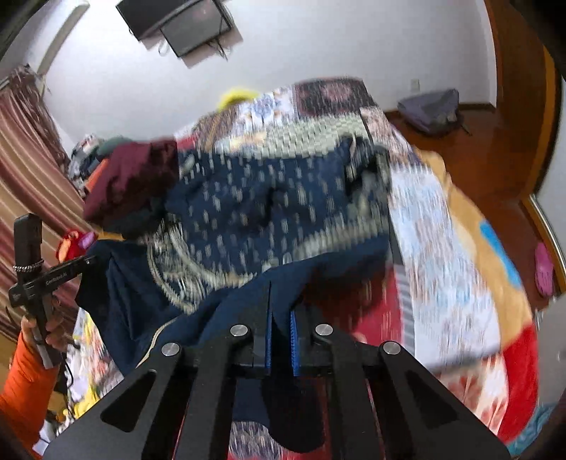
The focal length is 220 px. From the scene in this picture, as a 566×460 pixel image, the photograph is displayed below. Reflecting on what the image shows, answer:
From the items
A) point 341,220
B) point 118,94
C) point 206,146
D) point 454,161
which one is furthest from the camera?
point 118,94

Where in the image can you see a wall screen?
(176, 21)

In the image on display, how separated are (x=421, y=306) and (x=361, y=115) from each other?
54.5cm

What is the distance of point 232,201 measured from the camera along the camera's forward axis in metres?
0.329

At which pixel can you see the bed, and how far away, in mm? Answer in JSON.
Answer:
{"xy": [460, 268], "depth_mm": 168}

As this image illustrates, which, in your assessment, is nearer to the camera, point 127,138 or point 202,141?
point 202,141

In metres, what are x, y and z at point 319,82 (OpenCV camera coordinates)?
(0.148, -0.518, 0.611)

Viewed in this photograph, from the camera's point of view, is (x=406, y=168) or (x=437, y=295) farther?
(x=406, y=168)

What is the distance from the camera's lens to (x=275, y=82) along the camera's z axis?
1177 mm

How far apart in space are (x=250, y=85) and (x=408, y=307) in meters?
1.500

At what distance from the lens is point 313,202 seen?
25.1cm

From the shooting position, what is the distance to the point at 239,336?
0.075 meters

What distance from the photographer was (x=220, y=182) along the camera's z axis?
389 millimetres

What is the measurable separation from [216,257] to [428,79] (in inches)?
69.60

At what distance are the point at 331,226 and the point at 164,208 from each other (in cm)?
38.7

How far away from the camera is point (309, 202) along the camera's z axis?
255 mm

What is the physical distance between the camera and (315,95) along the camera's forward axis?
586 millimetres

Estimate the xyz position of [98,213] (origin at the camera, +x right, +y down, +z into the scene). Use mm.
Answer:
(-414, -46, 382)

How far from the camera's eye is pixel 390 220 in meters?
0.215
